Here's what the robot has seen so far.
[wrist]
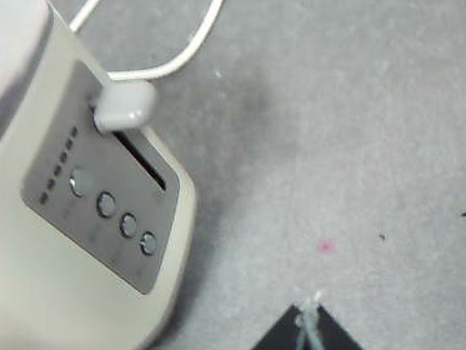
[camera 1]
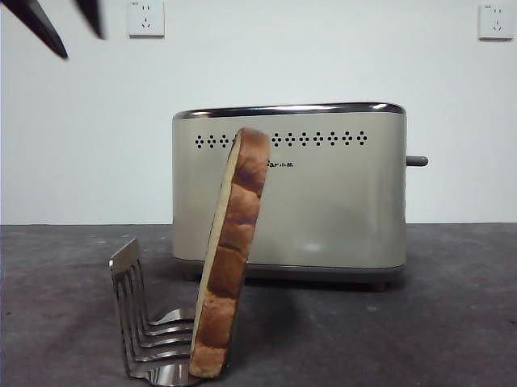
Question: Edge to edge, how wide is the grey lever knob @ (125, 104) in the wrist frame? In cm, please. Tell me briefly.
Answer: Roughly 3.1 cm.

